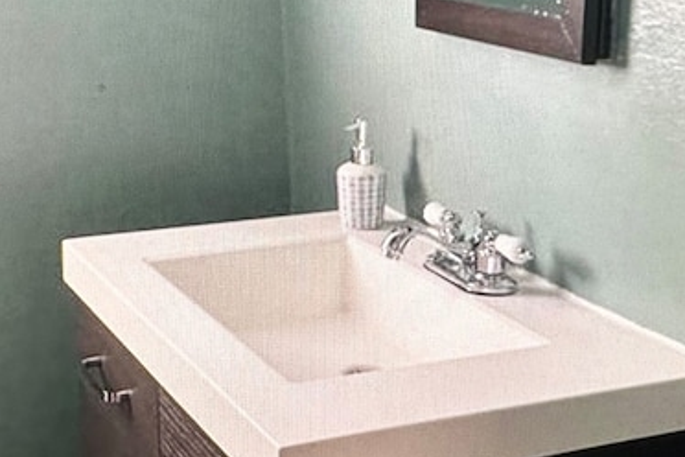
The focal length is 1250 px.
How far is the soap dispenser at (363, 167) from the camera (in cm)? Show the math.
Opposite edges: (361, 117), (361, 232)
Actual size ≈ 16.1 cm
Apparent size = 232 - 117 = 115 px
Distance = focal length * actual size / apparent size = 1250 * 16.1 / 115 = 175.0 cm
